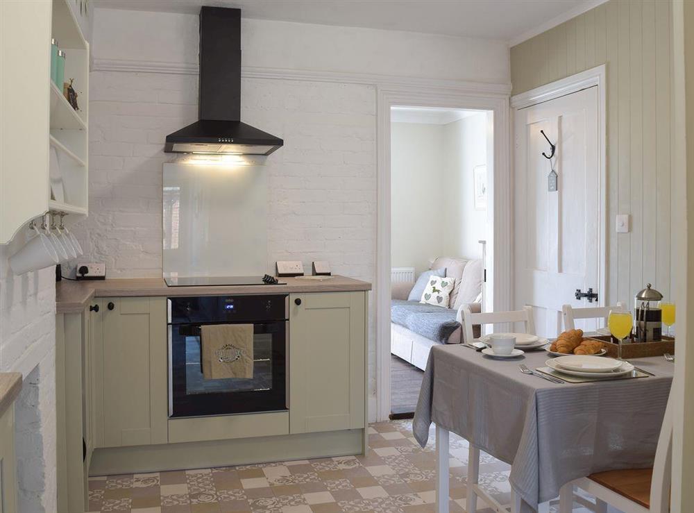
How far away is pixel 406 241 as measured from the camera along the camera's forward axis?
757 centimetres

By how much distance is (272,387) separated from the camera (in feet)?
11.7

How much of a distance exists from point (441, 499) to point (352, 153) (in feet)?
7.60

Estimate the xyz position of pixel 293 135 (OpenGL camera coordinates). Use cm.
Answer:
(-34, 76, -420)

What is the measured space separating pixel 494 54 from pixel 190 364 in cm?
286

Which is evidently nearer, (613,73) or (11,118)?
(11,118)

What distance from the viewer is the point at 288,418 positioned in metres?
3.58

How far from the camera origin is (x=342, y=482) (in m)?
3.30

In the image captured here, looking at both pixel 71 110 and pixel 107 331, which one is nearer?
pixel 71 110

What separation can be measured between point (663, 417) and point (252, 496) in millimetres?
1845

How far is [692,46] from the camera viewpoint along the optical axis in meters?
1.11

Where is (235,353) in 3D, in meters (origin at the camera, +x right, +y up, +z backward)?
(-0.57, -0.50, -3.44)

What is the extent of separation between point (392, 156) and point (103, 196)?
4.20m

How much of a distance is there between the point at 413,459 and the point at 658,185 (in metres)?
1.88

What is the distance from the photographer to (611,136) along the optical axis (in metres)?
3.67

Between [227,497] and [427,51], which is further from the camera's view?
[427,51]

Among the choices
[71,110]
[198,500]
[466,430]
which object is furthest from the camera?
[198,500]

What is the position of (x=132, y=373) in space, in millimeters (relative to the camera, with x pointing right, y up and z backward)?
(-1072, -585, -3363)

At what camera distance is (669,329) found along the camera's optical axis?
3.17 m

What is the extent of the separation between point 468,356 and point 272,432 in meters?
1.50

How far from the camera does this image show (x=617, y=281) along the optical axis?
11.9ft

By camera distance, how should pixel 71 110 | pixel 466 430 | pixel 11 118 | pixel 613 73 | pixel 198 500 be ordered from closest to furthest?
pixel 11 118
pixel 71 110
pixel 466 430
pixel 198 500
pixel 613 73

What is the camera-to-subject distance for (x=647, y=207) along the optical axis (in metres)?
3.40
